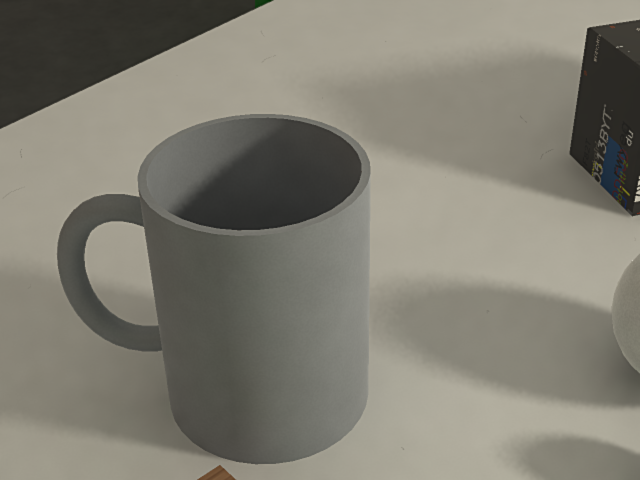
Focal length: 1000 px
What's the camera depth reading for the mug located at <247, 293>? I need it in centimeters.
about 32.1 centimetres

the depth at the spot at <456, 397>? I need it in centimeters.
about 39.4 centimetres

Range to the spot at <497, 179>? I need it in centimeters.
about 52.4 centimetres

